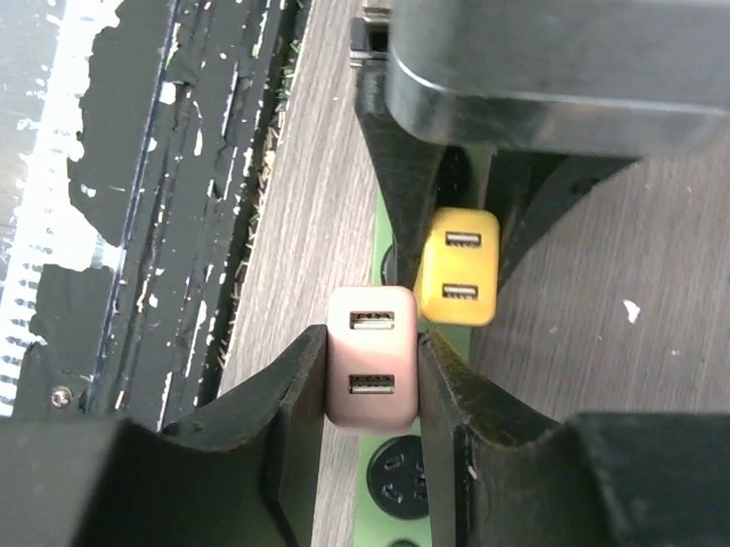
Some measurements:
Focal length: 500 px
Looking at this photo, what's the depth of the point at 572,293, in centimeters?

approx. 23.3 cm

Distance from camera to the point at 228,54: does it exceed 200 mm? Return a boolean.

true

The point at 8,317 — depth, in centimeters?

approx. 28.0 cm

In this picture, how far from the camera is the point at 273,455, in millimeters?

approx. 73 mm

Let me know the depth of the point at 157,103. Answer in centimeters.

approx. 27.2 cm

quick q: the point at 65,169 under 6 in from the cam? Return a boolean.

false

